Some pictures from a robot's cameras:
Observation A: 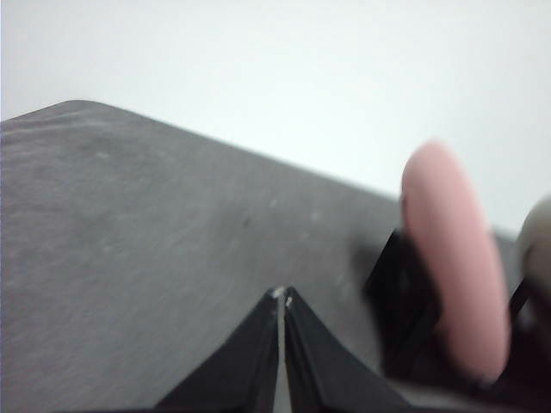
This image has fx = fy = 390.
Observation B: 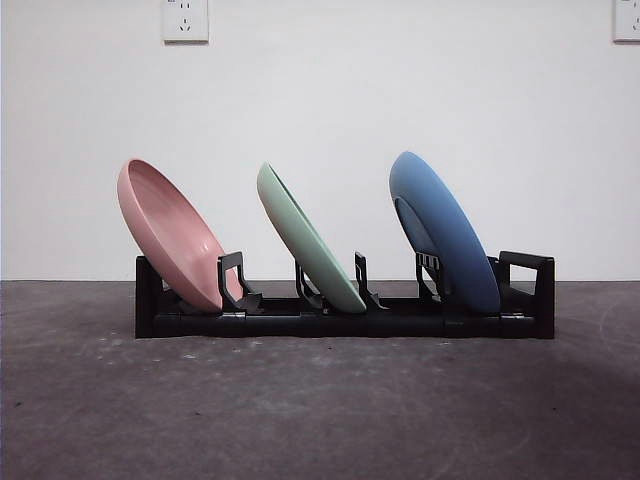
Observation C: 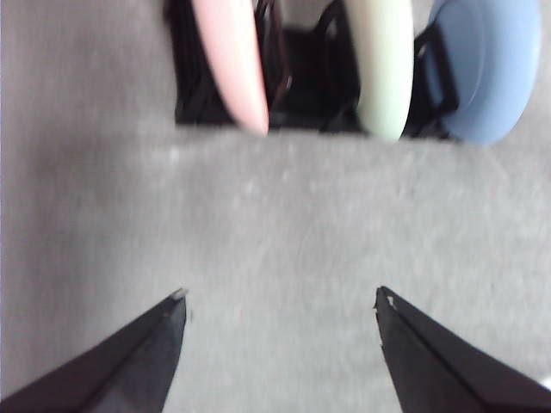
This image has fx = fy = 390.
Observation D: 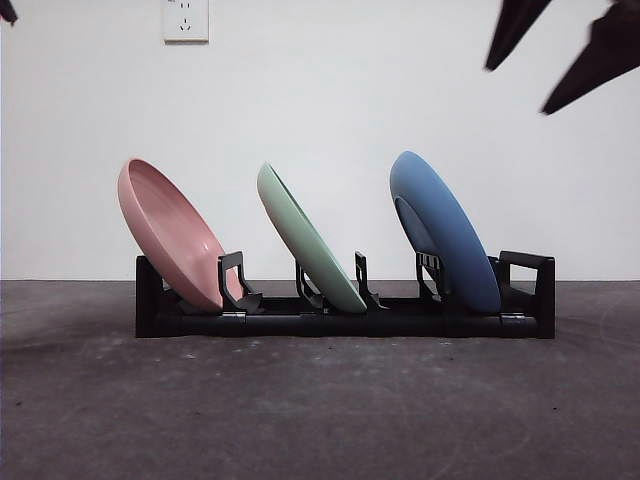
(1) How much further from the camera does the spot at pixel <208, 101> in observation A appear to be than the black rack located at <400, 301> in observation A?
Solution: Along the depth axis, the spot at pixel <208, 101> in observation A lies beyond the black rack located at <400, 301> in observation A by 37.0 centimetres.
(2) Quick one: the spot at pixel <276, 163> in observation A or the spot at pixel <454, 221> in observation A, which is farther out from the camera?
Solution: In terms of distance to the camera, between the spot at pixel <454, 221> in observation A and the spot at pixel <276, 163> in observation A the larger belongs to the spot at pixel <276, 163> in observation A.
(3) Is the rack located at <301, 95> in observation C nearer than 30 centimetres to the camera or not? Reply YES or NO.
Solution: NO
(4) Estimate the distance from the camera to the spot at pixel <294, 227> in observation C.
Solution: The depth of the spot at pixel <294, 227> in observation C is 39.0 centimetres.
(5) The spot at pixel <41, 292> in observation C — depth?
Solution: Along the camera's viewing axis, the spot at pixel <41, 292> in observation C is 27.9 centimetres out.
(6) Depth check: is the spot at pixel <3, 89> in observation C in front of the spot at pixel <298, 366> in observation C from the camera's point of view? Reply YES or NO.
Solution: YES
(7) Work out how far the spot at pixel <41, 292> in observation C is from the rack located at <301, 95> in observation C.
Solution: The spot at pixel <41, 292> in observation C and the rack located at <301, 95> in observation C are 30.3 centimetres apart.
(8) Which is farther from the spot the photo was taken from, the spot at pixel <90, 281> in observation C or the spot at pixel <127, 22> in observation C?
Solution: Seen from the camera, of the spot at pixel <90, 281> in observation C and the spot at pixel <127, 22> in observation C the further one is the spot at pixel <127, 22> in observation C.
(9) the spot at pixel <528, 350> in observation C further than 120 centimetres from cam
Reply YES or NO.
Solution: NO
